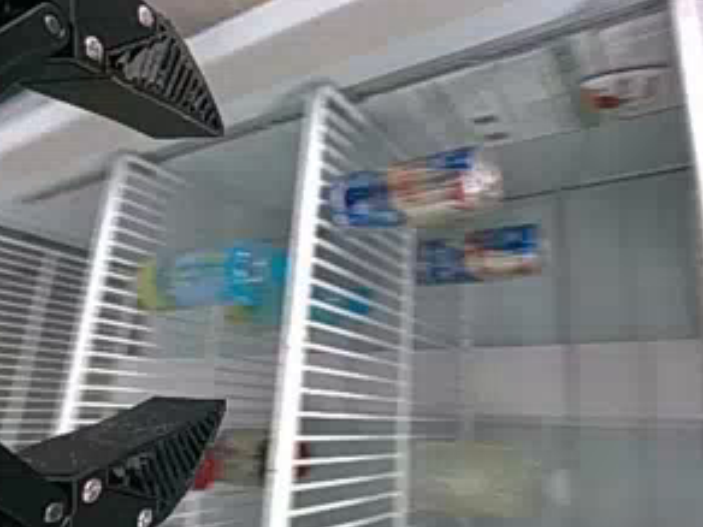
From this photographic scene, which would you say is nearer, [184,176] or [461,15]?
[461,15]

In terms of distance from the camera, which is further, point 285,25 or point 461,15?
point 285,25

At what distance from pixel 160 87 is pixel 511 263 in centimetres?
40.5

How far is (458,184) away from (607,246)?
0.333m

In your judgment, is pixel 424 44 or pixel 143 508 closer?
pixel 143 508

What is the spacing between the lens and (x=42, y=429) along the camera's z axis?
1.003m

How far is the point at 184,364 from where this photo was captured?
0.687 m

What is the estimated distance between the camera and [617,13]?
351 millimetres

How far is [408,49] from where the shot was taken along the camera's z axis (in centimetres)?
41.1

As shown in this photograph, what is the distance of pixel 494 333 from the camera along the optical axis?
26.24 inches

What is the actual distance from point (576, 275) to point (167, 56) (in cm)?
58.2

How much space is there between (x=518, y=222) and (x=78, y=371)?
532 millimetres

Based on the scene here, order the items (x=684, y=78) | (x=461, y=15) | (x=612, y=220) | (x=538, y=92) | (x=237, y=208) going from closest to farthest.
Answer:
(x=684, y=78) < (x=461, y=15) < (x=538, y=92) < (x=612, y=220) < (x=237, y=208)

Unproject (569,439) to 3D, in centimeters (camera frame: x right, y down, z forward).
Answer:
(25.1, 20.3, 57.7)

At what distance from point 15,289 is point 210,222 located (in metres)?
0.498

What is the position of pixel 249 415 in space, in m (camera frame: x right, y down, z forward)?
(-0.141, 0.213, 0.748)

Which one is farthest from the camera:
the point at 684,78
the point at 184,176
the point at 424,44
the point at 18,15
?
the point at 184,176

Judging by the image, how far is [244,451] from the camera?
1.994 ft

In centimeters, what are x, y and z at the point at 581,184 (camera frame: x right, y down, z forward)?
(28.0, -9.7, 61.1)

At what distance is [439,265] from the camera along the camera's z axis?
0.531 m

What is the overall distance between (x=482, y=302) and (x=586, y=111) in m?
0.296

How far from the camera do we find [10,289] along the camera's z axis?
984 millimetres

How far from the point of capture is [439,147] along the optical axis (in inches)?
21.85
